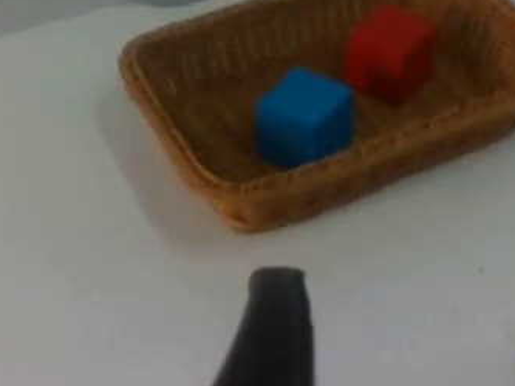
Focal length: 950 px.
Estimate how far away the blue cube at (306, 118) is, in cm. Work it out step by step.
True size ~ 6.7 cm
Endpoints: (257, 118), (353, 118)
Apparent size = 353 - 257 = 96 px
Distance from the camera = focal length * true size / apparent size = 950 * 6.7 / 96 = 66.3 cm
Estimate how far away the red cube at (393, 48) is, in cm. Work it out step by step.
True size ~ 6.8 cm
Endpoints: (371, 94), (412, 13)
Apparent size = sqrt((412 - 371)**2 + (94 - 13)**2) = 91 px
Distance from the camera = focal length * true size / apparent size = 950 * 6.8 / 91 = 71.0 cm
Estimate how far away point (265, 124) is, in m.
0.649
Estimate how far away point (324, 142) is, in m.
0.640
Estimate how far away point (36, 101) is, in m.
0.763
